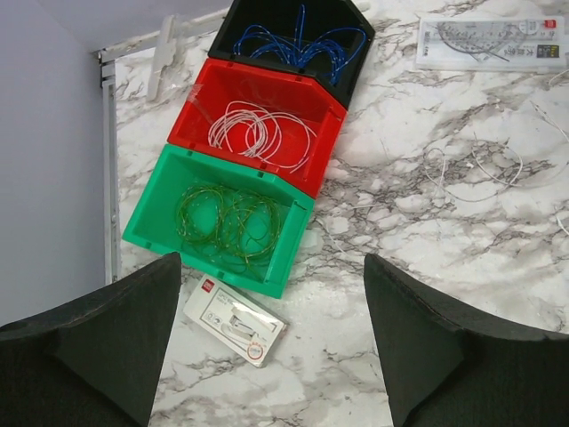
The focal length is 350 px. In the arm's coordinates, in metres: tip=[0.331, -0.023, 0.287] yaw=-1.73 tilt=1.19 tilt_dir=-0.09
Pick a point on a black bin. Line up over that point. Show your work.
Black bin: pixel (277, 15)
Going straight down, the gripper lands at: (318, 305)
Error right in the picture ≈ -0.039 m
Error up in the picture ≈ 0.377 m
Picture right, in the arm's axes = (cos(yaw), sin(yaw)) = (cos(-1.73), sin(-1.73)) = (-0.159, -0.987)
Picture up, in the arm's axes = (-sin(yaw), cos(yaw)) = (0.987, -0.159)
Move = error right * picture right + error up * picture up = -0.039 * (-0.159, -0.987) + 0.377 * (0.987, -0.159) = (0.378, -0.021) m
New position = tip + move = (0.331, -0.023) + (0.378, -0.021) = (0.709, -0.044) m
Distance to move = sqrt(0.378^2 + (-0.021)^2) = 0.379 m
Lined up before moving (within 0.02 m)? 0.379 >= 0.02, so no
